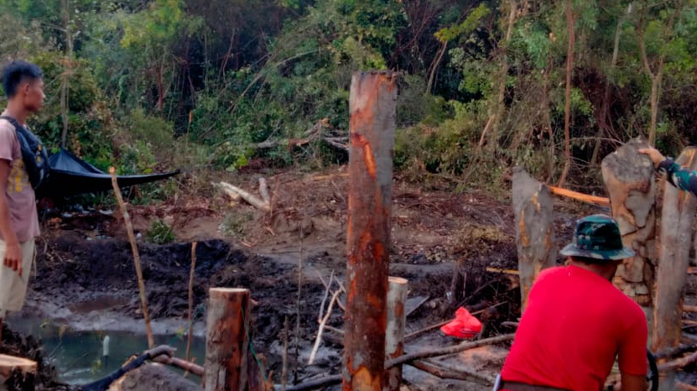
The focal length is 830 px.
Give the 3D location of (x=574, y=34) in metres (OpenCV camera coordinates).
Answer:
(4.05, -2.92, 15.20)

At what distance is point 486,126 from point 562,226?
3638 mm

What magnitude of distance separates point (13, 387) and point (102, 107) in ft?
37.3

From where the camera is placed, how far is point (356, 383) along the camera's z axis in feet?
14.7

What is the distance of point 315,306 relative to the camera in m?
10.1

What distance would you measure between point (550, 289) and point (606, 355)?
1.08 feet

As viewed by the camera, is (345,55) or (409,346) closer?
(409,346)

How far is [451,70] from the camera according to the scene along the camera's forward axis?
19647 millimetres

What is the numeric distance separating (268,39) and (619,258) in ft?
60.8

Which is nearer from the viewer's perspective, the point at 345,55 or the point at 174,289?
the point at 174,289

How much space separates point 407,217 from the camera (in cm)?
1384

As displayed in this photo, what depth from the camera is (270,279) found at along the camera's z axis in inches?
434

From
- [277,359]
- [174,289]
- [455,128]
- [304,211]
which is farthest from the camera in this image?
[455,128]

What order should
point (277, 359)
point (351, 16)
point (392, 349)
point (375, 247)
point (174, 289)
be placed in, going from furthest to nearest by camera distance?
point (351, 16), point (174, 289), point (277, 359), point (392, 349), point (375, 247)

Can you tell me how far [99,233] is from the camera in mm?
12899

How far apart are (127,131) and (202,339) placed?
820 centimetres

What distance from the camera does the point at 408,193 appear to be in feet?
49.2

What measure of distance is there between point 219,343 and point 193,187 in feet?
38.9

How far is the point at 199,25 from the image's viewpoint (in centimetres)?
2061

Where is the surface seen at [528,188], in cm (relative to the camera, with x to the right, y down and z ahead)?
(106, -5, 504)

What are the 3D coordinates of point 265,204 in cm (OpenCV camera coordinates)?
(-146, 15, 1445)

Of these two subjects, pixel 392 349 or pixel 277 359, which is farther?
pixel 277 359

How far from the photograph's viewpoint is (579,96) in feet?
51.5
